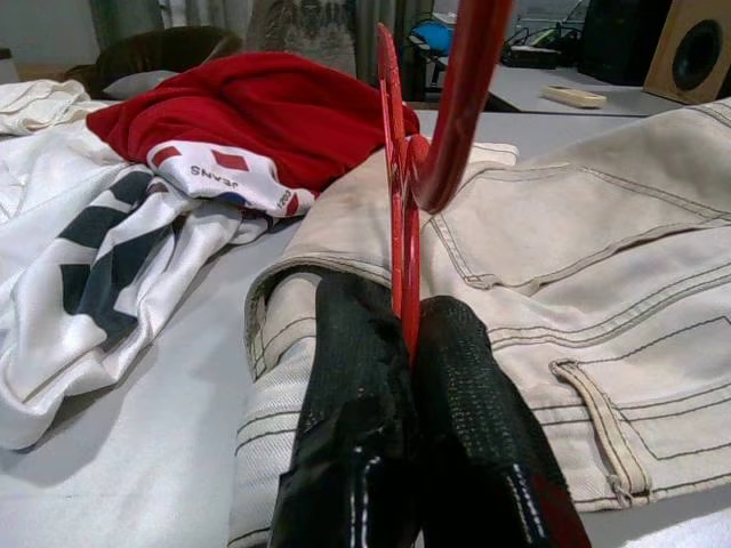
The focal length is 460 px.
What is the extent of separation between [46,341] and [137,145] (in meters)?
0.177

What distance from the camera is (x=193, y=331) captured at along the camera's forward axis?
0.236m

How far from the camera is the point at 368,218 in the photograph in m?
0.258

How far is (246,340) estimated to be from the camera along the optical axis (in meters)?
0.207

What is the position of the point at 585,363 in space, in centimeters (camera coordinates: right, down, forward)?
(9.7, 4.1, 20.6)

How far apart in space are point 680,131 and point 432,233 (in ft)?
0.615

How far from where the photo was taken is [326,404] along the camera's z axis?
0.198ft

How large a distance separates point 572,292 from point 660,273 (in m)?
0.043

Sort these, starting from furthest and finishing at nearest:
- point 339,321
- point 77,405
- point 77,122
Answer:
point 77,122 → point 77,405 → point 339,321

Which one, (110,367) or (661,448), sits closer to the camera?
(661,448)

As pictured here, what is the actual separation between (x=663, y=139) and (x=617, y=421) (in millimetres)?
229

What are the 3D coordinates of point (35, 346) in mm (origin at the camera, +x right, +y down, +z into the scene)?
(-138, 31, 190)

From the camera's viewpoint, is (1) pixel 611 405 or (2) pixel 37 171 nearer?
(1) pixel 611 405

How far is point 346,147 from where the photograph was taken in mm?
390

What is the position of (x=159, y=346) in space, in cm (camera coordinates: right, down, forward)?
(-10.2, 3.7, 22.5)

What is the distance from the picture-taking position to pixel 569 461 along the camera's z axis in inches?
6.09

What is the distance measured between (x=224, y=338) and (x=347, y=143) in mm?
221

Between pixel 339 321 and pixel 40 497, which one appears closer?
pixel 339 321

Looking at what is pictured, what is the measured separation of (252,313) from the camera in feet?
0.687

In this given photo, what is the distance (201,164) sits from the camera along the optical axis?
294 mm

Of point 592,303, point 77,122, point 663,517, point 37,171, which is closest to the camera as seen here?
point 663,517

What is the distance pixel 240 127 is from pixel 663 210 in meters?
0.289

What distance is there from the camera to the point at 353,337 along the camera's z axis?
68 millimetres
